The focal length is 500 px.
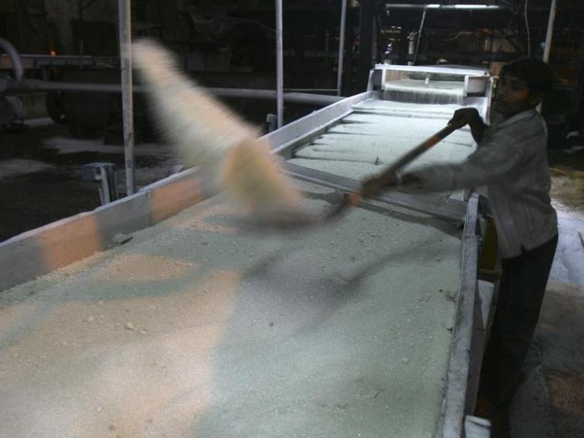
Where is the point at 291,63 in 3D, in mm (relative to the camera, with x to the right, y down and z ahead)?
(-22, -4152, 13204)

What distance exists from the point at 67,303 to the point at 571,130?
40.3 feet

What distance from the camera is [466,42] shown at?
1515 cm

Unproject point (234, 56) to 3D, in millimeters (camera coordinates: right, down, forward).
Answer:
(-1524, -4272, 13026)

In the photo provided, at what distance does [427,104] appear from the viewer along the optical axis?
6.28m

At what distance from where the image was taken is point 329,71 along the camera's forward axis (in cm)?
1272

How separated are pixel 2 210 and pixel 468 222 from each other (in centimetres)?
548

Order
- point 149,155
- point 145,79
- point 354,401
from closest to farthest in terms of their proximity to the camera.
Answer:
point 354,401 → point 145,79 → point 149,155

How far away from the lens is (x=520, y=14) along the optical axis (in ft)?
33.0

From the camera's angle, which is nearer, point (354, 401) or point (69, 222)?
point (354, 401)

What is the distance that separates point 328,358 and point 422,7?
33.0ft

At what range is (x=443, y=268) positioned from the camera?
92.6 inches

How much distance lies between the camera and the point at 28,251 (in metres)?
2.06

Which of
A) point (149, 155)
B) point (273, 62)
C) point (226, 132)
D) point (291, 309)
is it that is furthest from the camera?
point (273, 62)

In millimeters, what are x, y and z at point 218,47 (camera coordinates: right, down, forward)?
(-1931, -4470, 12918)

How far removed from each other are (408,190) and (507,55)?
10.4 meters

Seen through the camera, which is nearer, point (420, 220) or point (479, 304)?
point (479, 304)

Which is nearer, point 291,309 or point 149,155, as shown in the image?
point 291,309

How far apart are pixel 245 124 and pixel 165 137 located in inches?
17.6

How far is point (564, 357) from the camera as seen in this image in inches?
132

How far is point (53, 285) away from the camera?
80.9 inches

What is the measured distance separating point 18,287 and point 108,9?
1797cm

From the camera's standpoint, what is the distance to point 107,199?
3.24 meters
